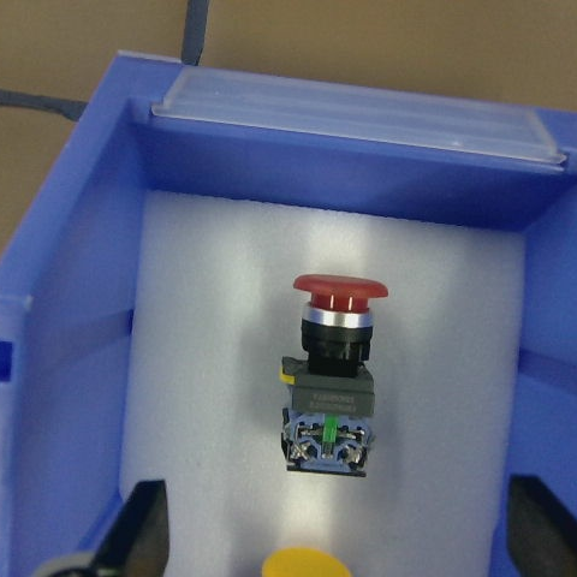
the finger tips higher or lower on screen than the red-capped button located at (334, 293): Lower.
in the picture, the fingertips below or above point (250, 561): Above.
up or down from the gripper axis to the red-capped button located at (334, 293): Up.
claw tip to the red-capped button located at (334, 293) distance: 8 centimetres.
